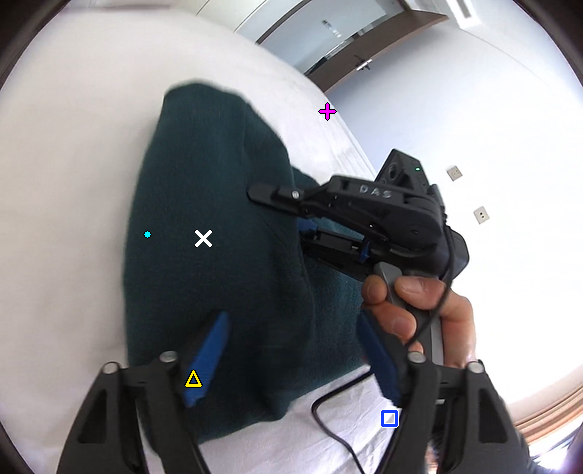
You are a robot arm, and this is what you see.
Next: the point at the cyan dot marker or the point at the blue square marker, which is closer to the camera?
The point at the cyan dot marker.
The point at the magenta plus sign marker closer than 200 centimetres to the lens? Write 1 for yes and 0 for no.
1
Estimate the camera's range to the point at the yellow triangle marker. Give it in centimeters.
6.5 centimetres.
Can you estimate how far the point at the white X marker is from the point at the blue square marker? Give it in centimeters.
32.1 centimetres.
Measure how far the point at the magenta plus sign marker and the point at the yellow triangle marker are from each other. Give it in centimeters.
94.6 centimetres.
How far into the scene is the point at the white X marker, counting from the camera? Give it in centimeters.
12.3 centimetres.
